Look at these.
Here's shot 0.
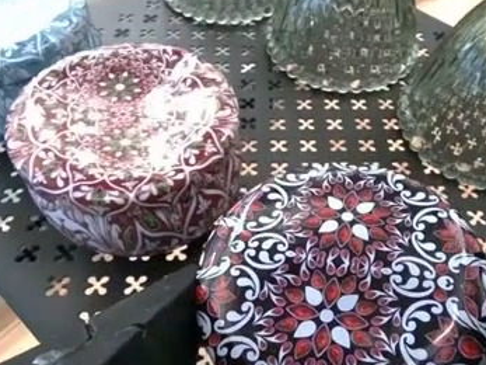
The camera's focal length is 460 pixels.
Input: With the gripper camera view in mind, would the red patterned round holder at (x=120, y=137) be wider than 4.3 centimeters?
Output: yes
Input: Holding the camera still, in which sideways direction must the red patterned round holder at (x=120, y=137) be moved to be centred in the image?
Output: right
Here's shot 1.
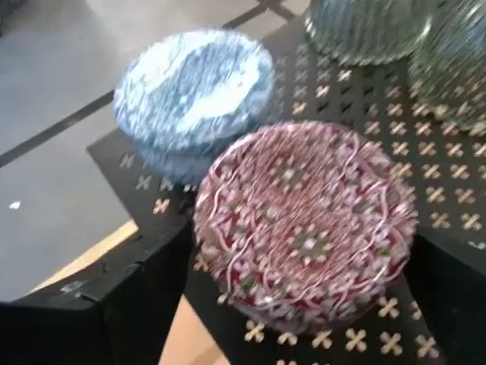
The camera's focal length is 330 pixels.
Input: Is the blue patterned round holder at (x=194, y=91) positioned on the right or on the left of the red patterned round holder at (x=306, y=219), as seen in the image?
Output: left
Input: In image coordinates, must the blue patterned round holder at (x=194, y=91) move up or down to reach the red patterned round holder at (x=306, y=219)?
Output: down
